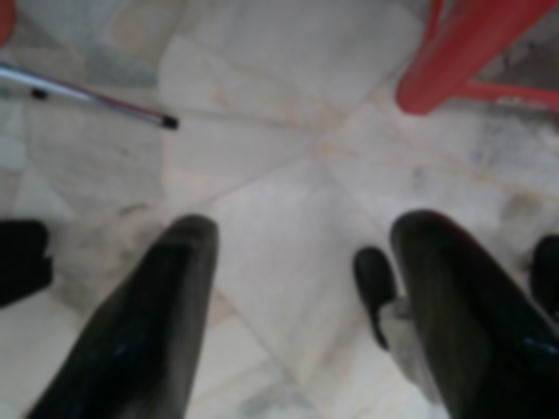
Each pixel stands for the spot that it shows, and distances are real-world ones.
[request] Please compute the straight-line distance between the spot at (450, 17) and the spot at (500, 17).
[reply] 8.5 centimeters
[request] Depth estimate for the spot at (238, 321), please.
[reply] 69.5 centimeters
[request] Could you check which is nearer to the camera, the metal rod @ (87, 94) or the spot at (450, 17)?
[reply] the spot at (450, 17)
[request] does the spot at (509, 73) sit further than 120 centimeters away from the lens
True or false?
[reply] false
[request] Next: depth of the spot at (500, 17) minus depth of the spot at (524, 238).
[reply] -28.0 centimeters
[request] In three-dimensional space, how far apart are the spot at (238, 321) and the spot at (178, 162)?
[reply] 33.6 centimeters
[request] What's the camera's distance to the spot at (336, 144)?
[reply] 67.4 centimeters
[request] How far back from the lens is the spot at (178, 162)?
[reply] 70.9 centimeters
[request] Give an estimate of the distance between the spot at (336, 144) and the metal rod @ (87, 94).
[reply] 44.2 centimeters
